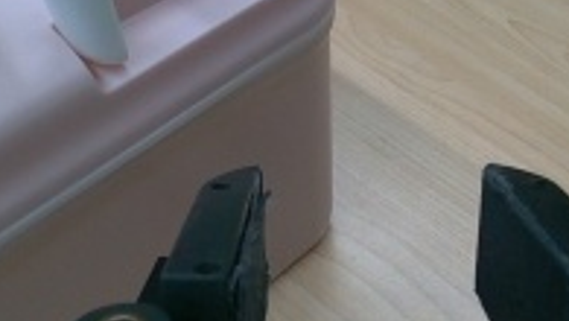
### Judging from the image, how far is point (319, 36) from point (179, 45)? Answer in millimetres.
~47 mm.

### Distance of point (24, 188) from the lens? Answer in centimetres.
~14.6 cm.

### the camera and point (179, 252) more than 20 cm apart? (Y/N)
N.

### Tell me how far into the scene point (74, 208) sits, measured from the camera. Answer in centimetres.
~15.6 cm.

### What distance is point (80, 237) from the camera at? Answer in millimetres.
~164 mm.

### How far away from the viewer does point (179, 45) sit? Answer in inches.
~6.1 in.

